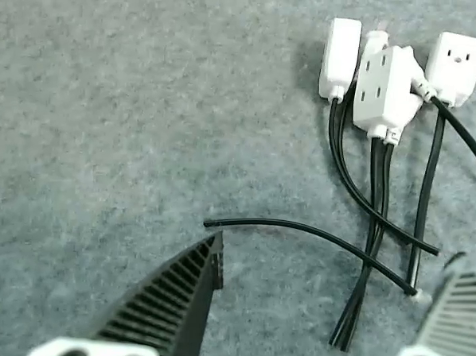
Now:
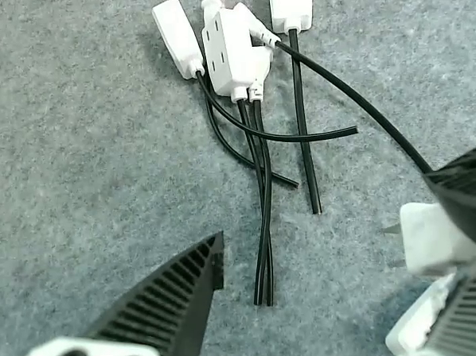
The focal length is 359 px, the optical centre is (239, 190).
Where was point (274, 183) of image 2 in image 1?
[384, 232]
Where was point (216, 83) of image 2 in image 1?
[359, 114]
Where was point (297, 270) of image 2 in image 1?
[382, 327]
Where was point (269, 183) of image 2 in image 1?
[382, 230]
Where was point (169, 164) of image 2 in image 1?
[282, 172]
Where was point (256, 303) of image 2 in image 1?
[332, 343]
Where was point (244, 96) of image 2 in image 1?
[382, 136]
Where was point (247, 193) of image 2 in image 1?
[353, 230]
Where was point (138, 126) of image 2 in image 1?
[263, 124]
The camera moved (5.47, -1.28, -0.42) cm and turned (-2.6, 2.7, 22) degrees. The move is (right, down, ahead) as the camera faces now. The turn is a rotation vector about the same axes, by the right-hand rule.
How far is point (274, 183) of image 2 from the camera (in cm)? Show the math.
Same point in image 1: (384, 232)
Lens distortion: small
Corrected for the turn = (384, 232) rotated by (2.6, -2.7, -22) degrees = (367, 162)
Parallax in x = 367 − 274 = 93 px
Pixels from centre = 367 − 239 = 128 px
Depth = (focal length × move right − pixels from centre × move ahead) / parallax = (359 × 5.47 − 128 × (-0.42)) / 93 = (1963.73 − (-53.76)) / 93 = 2017.49 / 93 = 21.7 cm
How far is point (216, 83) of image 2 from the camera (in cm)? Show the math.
Same point in image 1: (359, 114)
Lens distortion: small
Corrected for the turn = (359, 114) rotated by (2.6, -2.7, -22) degrees = (302, 62)
Parallax in x = 302 − 216 = 86 px
Pixels from centre = 302 − 239 = 63 px
Depth = (focal length × move right − pixels from centre × move ahead) / parallax = (359 × 5.47 − 63 × (-0.42)) / 86 = (1963.73 − (-26.46)) / 86 = 1990.19 / 86 = 23.1 cm
